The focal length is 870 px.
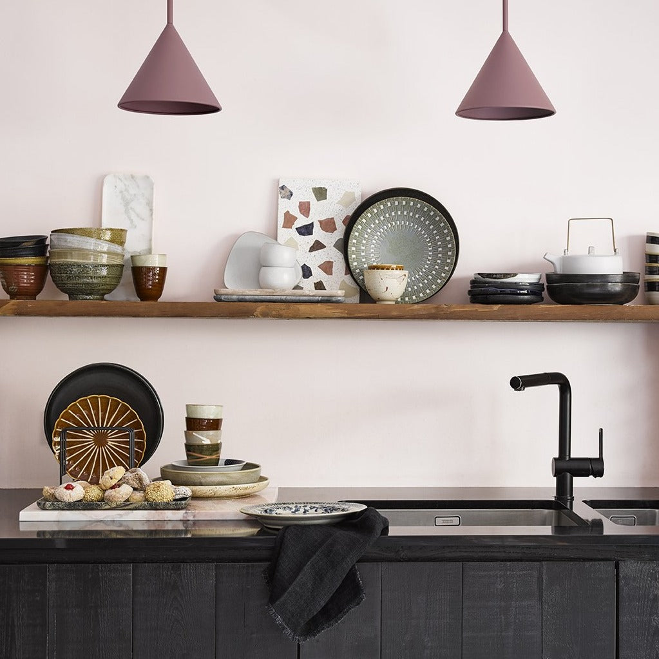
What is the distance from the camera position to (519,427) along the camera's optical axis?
2.51m

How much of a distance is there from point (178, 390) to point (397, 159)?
90cm

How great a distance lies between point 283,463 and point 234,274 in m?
0.55

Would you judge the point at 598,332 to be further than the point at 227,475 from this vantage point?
Yes

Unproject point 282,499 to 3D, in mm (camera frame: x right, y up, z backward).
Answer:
(-120, -434, -2230)

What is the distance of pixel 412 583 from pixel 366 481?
2.17 feet

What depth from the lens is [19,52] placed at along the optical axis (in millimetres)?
2416

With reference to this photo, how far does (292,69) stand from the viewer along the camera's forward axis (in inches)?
97.0

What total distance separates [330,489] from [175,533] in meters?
0.65

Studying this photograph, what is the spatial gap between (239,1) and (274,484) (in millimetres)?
1357

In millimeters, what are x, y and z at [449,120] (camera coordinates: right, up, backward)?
(343, 595, -2492)

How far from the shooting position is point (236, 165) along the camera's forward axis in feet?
8.07

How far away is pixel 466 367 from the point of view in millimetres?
2504

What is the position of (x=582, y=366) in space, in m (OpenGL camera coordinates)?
(0.73, -0.11, -2.52)

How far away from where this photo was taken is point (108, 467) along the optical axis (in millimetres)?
2273

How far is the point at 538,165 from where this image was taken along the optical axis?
98.7 inches

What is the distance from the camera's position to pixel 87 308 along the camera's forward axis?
2.22 meters

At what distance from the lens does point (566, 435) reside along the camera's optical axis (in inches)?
89.4

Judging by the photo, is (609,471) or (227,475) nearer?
(227,475)

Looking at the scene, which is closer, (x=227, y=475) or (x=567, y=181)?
(x=227, y=475)

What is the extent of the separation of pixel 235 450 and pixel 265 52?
44.3 inches
